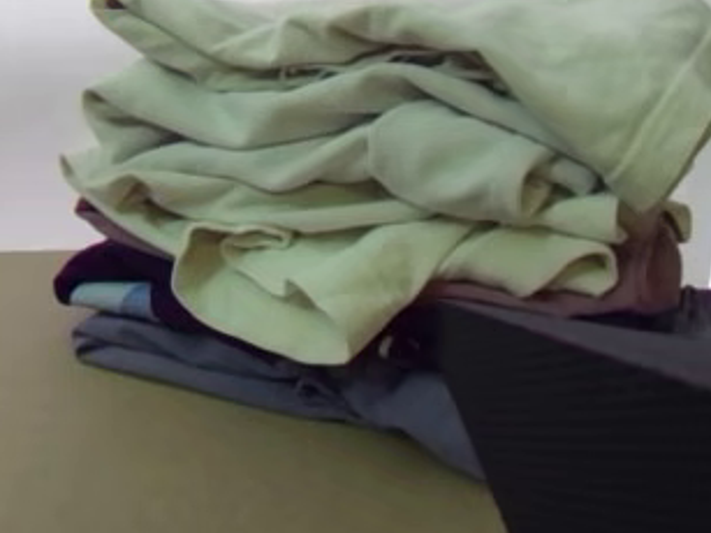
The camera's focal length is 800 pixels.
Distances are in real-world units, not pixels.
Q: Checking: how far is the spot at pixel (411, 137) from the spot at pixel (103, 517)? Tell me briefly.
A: Looks like 0.195 meters.
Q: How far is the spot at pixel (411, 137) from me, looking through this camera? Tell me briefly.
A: 0.321 meters.
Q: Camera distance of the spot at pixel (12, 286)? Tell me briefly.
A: Maybe 0.484 meters.
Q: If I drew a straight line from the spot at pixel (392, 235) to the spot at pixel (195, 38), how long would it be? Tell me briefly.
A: ~0.136 meters
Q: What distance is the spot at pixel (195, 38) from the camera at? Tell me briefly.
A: It's about 0.365 meters away.
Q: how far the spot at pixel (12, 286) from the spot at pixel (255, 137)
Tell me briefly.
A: Best guess: 0.229 meters.
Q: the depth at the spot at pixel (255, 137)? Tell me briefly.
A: 0.357 meters, roughly.
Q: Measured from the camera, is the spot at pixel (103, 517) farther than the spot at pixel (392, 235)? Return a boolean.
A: False
